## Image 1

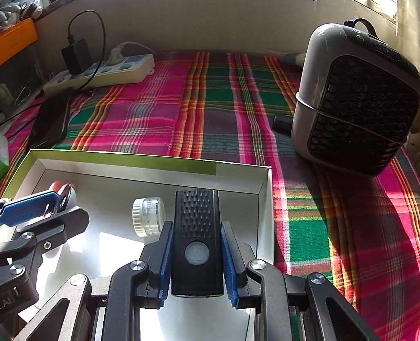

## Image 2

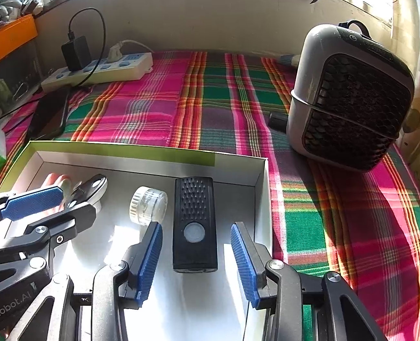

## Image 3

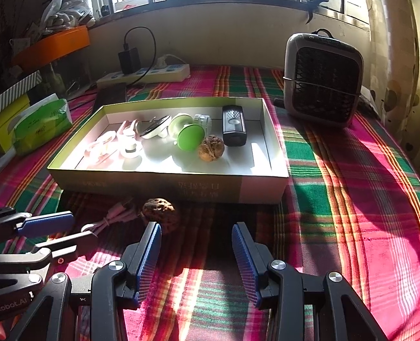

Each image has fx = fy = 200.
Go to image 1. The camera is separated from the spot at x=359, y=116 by 120 mm.
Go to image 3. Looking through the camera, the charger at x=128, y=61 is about 418 mm away.
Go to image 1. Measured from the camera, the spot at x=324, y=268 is 120 mm away.
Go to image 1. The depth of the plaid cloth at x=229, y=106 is 238 mm.
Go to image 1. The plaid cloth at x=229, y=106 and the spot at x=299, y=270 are 196 mm apart.
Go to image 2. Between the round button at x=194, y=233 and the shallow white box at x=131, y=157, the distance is 81 mm.
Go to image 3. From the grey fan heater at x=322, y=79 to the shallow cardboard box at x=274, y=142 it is 132 mm.
